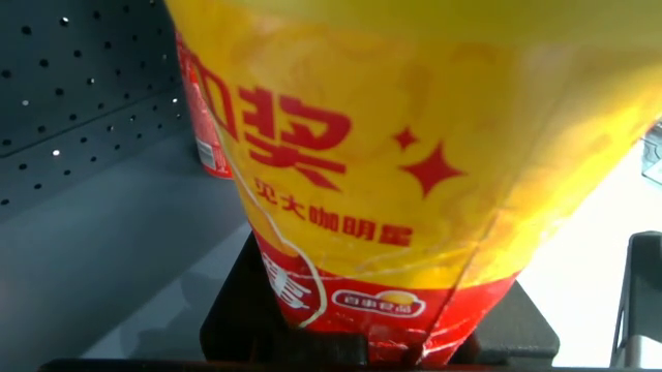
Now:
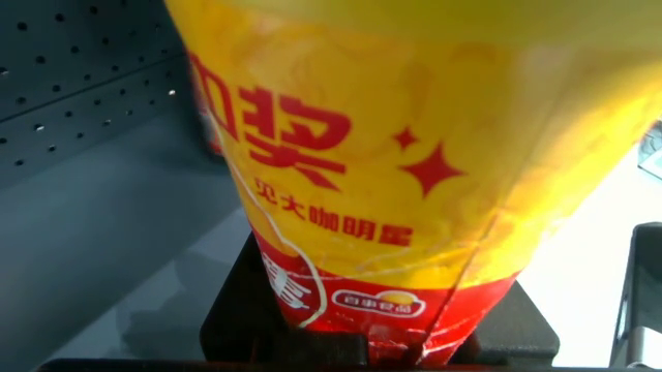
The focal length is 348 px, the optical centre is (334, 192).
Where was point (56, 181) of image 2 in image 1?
[70, 203]
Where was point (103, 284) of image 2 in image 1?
[113, 300]
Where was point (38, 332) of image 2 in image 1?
[53, 346]
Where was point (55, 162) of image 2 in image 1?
[69, 185]
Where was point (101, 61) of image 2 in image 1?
[113, 90]
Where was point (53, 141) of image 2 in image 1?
[69, 164]
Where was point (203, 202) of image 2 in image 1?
[208, 220]
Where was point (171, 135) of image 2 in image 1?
[178, 157]
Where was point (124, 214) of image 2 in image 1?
[133, 233]
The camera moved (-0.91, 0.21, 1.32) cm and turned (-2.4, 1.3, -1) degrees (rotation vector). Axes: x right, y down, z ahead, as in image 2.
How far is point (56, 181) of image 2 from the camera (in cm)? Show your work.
Same point in image 1: (70, 203)
Lens distortion: small
With the camera's turn undone = (70, 203) rotated by (2.4, -1.3, 1) degrees = (57, 184)
Shift in y = 184 - 181 = 3 px, too small to triangulate
Estimated depth ≈ 30.0 cm
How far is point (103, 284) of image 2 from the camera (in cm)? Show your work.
Same point in image 1: (113, 300)
Lens distortion: small
With the camera's turn undone = (113, 300) rotated by (2.4, -1.3, 1) degrees = (103, 282)
Shift in y = 282 - 284 = -2 px, too small to triangulate
Estimated depth ≈ 25.3 cm
